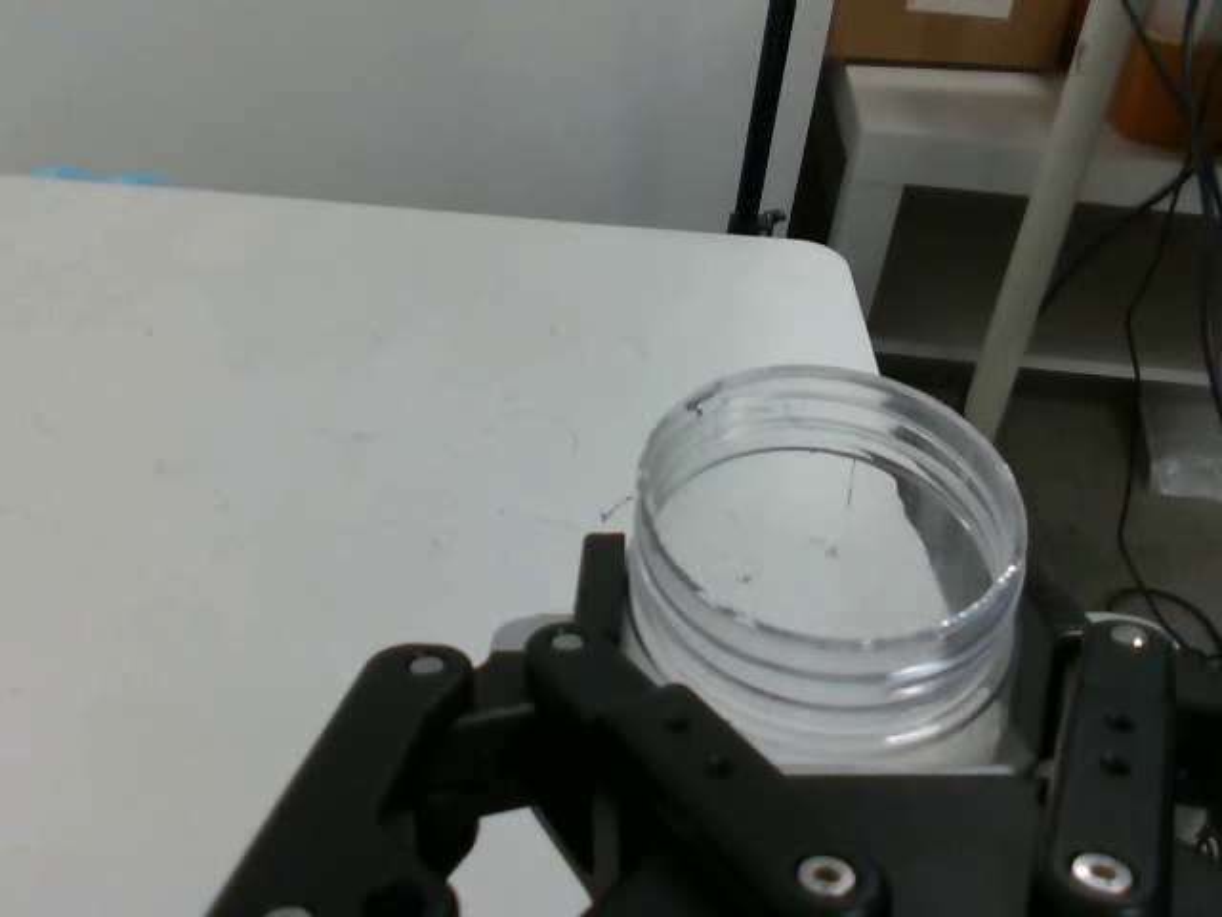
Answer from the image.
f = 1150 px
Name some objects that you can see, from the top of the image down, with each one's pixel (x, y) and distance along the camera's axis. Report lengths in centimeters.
1. cardboard box: [1026, 35], 121.7 cm
2. white metal pole: [1102, 44], 96.4 cm
3. orange container: [1142, 109], 108.3 cm
4. white shelf: [969, 130], 111.1 cm
5. black metal pole: [747, 218], 88.4 cm
6. white shelf: [948, 258], 140.0 cm
7. clear plastic bag: [1182, 428], 146.4 cm

